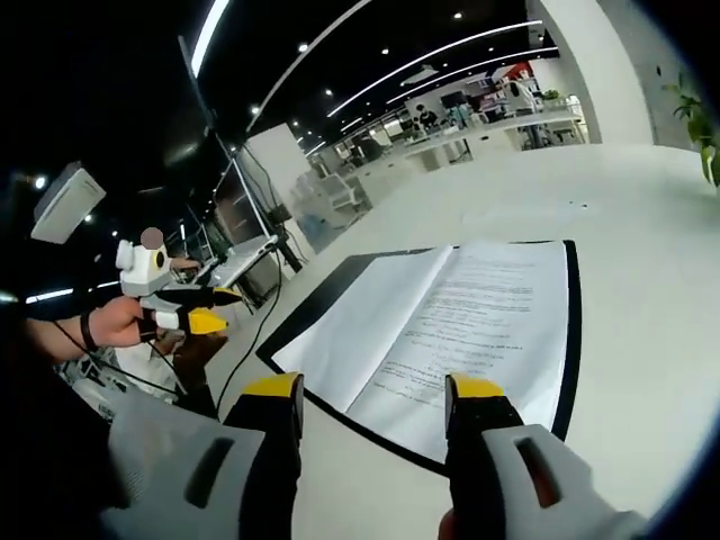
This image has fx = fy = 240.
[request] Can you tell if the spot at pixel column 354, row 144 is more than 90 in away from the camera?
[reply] Yes.
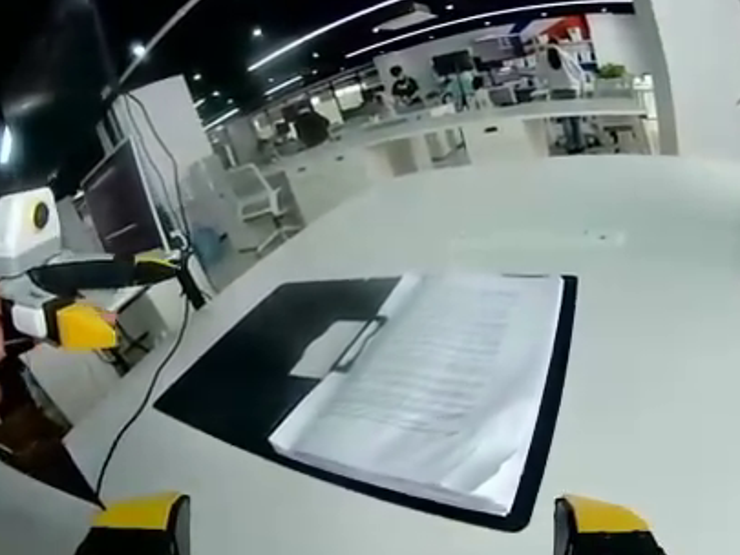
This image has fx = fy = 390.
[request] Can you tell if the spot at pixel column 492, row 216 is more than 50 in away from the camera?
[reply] No.
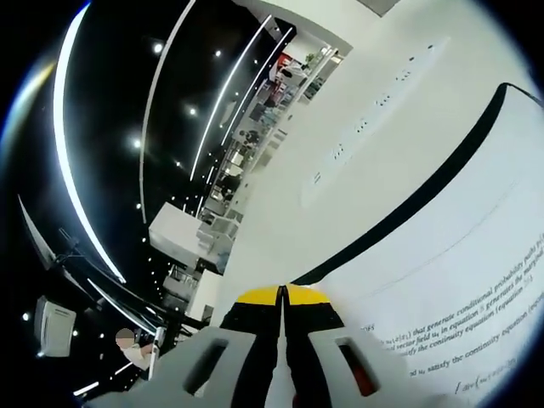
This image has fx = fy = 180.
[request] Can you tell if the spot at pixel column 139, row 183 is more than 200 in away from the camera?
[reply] No.
